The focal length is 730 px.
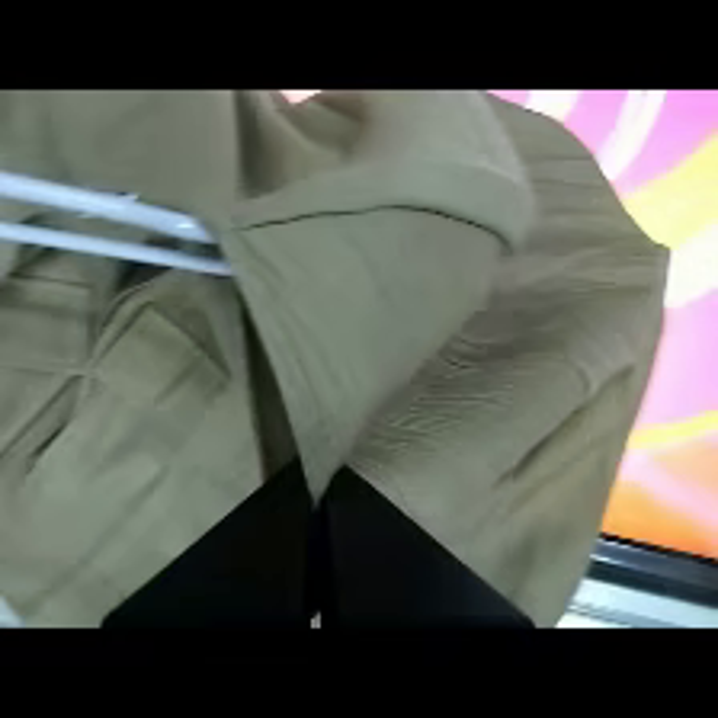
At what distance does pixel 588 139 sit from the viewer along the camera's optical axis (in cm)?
34.7

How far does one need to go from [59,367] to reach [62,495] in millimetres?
79

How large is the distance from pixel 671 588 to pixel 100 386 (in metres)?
0.327

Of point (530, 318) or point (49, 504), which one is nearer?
point (530, 318)

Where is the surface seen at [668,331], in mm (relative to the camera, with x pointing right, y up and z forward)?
(175, 32, 362)

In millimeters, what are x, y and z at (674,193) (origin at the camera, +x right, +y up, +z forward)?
(170, 96, 347)

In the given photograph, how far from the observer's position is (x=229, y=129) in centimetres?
26.6

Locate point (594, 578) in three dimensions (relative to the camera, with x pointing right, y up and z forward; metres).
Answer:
(0.153, -0.098, 0.398)

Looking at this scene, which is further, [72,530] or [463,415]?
[72,530]

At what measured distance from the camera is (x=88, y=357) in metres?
0.404

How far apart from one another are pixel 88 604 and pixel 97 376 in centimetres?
14.5

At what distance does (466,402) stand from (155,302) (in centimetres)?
17.5

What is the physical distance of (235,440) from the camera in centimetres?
40.6

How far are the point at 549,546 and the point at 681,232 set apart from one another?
16.4 cm

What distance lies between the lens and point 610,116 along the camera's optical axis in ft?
1.126

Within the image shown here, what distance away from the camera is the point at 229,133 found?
0.266 meters

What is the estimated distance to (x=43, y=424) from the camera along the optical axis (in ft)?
1.377

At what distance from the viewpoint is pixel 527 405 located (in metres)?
0.319

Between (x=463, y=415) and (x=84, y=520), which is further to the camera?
(x=84, y=520)

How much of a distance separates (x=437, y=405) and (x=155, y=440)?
17.5 cm

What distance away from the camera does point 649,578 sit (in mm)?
393
